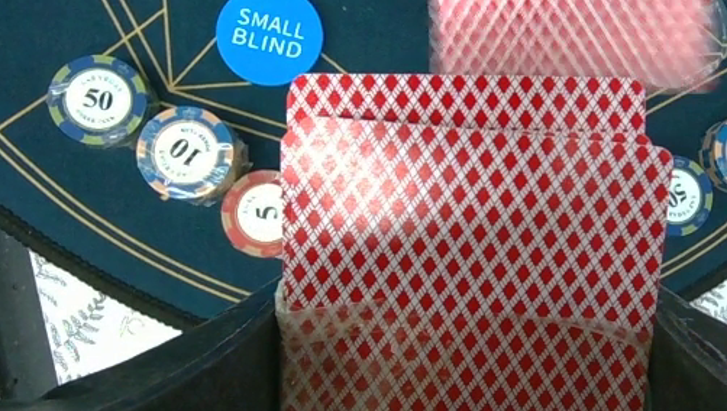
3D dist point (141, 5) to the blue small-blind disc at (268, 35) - 62 mm
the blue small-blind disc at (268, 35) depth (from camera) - 313 mm
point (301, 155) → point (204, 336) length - 32 mm
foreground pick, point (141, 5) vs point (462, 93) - Point (462, 93)
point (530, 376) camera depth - 78 mm
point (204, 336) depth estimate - 98 mm
